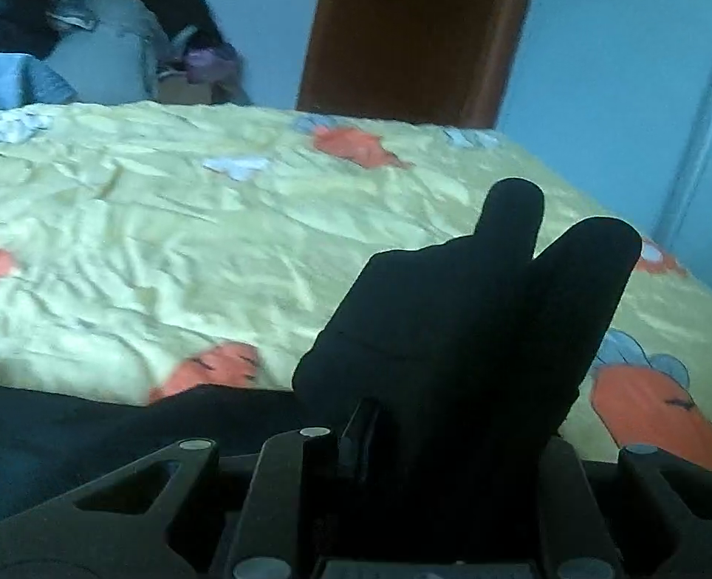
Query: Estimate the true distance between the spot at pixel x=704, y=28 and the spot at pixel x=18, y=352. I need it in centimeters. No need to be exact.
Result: approximately 103 centimeters
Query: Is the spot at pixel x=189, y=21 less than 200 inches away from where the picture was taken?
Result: yes
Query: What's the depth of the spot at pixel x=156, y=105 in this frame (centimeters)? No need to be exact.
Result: approximately 62 centimeters
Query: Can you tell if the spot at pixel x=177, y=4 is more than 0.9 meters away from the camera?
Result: yes
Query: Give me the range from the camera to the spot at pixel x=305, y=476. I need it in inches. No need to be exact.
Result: approximately 3 inches
